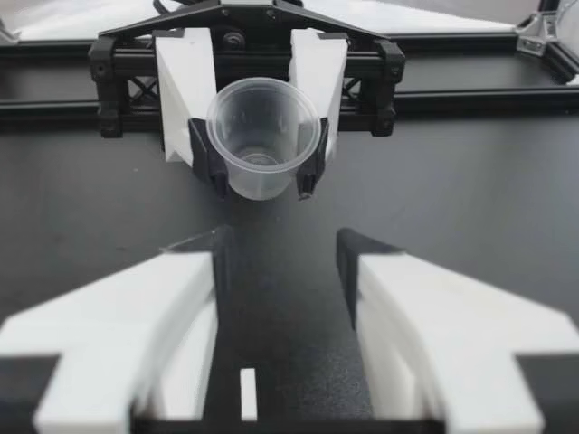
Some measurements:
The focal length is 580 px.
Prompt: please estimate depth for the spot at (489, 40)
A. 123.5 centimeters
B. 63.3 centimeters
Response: B

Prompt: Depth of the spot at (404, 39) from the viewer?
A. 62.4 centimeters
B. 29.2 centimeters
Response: A

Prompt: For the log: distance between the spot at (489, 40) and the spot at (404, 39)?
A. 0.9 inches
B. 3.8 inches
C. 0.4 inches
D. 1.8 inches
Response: B

